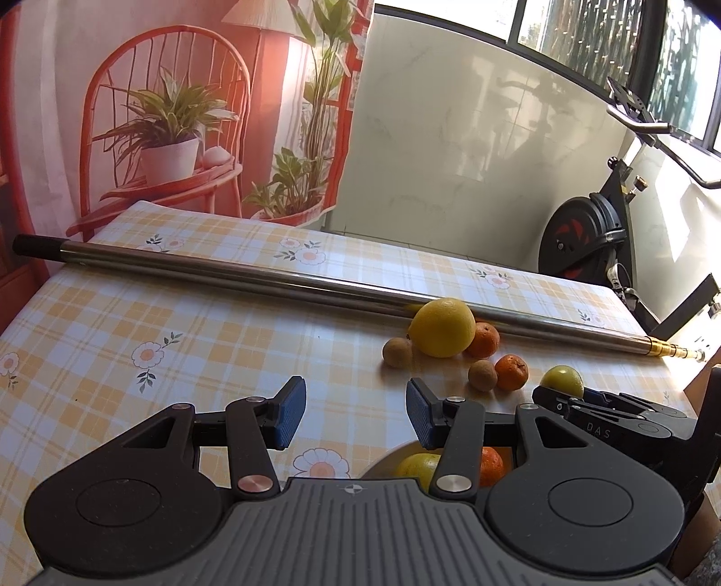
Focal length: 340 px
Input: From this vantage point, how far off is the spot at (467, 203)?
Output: 140.2 cm
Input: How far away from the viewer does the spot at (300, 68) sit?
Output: 73.4 cm
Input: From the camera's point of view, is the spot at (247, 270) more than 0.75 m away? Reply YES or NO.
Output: NO
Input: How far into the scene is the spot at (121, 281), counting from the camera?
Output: 31.6 cm
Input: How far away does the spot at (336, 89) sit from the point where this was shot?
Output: 90.4 cm
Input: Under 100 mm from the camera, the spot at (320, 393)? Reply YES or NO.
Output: NO
